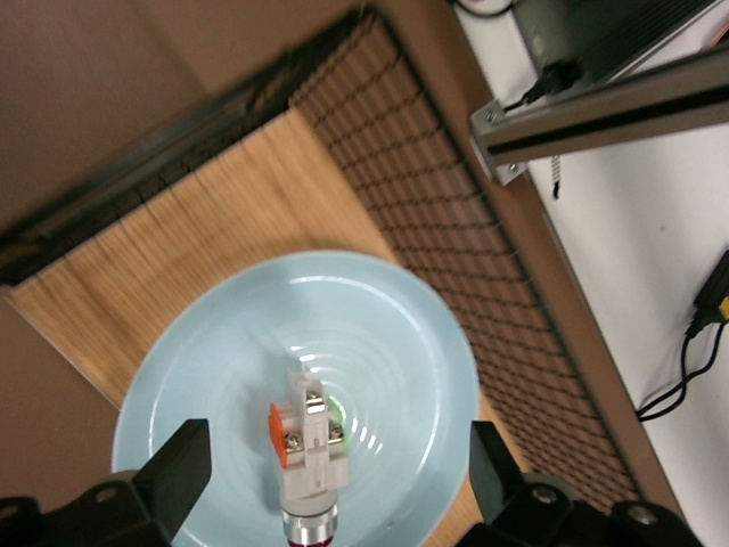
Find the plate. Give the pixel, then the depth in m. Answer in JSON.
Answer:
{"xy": [376, 319], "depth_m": 0.237}

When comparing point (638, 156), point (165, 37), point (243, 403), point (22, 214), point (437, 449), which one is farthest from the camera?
point (638, 156)

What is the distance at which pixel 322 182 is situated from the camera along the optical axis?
22.4 centimetres

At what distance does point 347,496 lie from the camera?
247 mm

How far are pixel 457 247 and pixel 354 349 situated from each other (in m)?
0.084

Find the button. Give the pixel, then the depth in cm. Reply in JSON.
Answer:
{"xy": [311, 439], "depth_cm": 19.8}

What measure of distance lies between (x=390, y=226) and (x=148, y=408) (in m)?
0.140

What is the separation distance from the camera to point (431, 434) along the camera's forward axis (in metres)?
0.260

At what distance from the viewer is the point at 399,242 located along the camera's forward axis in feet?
0.764

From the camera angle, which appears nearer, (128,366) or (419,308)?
(128,366)

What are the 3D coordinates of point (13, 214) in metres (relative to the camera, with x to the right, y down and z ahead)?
(-0.245, -0.044, 0.302)

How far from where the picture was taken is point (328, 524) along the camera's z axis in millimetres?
203

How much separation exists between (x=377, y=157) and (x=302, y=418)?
0.121 m

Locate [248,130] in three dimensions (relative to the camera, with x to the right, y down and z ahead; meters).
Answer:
(-0.057, -0.070, 0.210)

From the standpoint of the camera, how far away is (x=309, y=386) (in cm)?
21.2

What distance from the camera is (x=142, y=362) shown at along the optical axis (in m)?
0.180

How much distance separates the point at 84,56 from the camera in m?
0.310

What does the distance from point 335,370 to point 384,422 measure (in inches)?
1.77

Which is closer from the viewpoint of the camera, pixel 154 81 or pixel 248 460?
pixel 248 460
